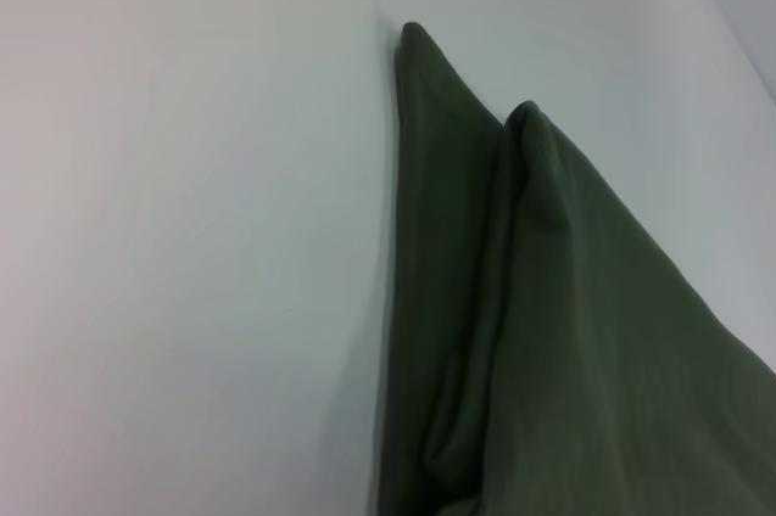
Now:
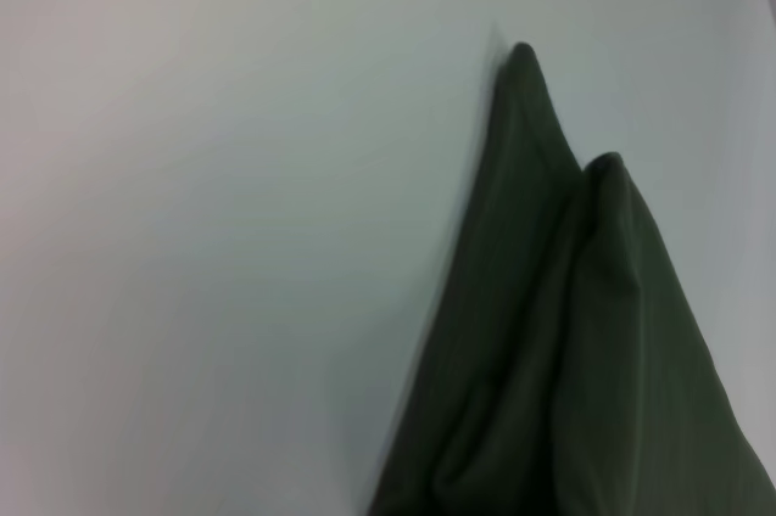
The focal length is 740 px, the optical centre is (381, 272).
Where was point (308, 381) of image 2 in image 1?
[282, 387]
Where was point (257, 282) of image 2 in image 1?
[209, 309]
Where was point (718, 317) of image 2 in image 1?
[679, 229]
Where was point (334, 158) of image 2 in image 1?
[256, 176]
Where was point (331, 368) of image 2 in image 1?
[302, 370]
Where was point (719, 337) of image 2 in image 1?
[685, 248]
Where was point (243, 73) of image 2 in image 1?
[145, 120]
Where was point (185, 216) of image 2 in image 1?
[123, 265]
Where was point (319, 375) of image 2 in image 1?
[292, 379]
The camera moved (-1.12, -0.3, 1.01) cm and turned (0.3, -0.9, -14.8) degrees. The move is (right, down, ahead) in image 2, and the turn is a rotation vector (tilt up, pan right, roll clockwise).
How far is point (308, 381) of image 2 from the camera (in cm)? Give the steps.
Match in image 1: (282, 387)
Lens distortion: small
With the camera's turn undone = (282, 387) rotated by (-0.3, 0.9, 14.8) degrees = (267, 363)
Disparity in x = 267 − 308 = -41 px
Pixels from centre = 267 − 381 = -114 px
Depth = (focal length × move right − pixels from centre × move ahead) ÷ disparity = (740 × (-1.12) − (-114) × 1.01) ÷ (-41) = (-828.8 − (-115.14)) ÷ (-41) = -713.66 ÷ (-41) = 17.4 cm
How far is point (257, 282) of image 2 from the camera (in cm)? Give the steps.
Match in image 1: (209, 309)
Lens distortion: small
With the camera's turn undone = (209, 309) rotated by (-0.3, 0.9, 14.8) degrees = (217, 269)
Disparity in x = 217 − 257 = -40 px
Pixels from centre = 217 − 381 = -164 px
Depth = (focal length × move right − pixels from centre × move ahead) ÷ disparity = (740 × (-1.12) − (-164) × 1.01) ÷ (-40) = (-828.8 − (-165.64)) ÷ (-40) = -663.16 ÷ (-40) = 16.6 cm
